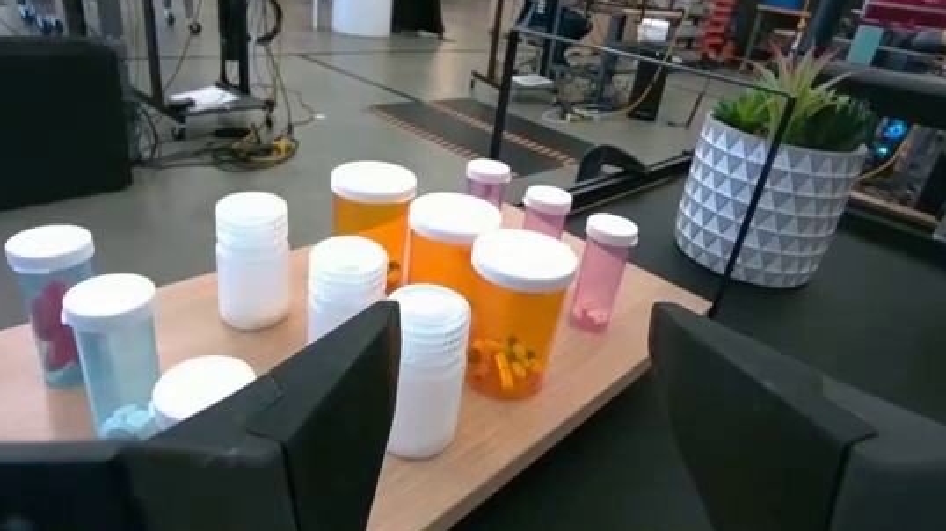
After going 4 cm forward, am I still short of the white cap at (46, 248)? Answer yes or no.
Answer:
yes
How far forward, along the gripper's axis, is the pinkish medicine bottle at (609, 231) from the tips of the jaws, in centimeters? Tell me briefly.
Answer:
21.6 cm more.
Would you say the white cap at (46, 248) is left or right of the gripper? Answer in a sentence.
Answer:
For the white cap at (46, 248), it's left.
How far ahead of your fingertips is the white bottle at (250, 213), counting only the way the gripper faces, in centimeters? Tell me briefly.
Answer:
14.6 cm forward.
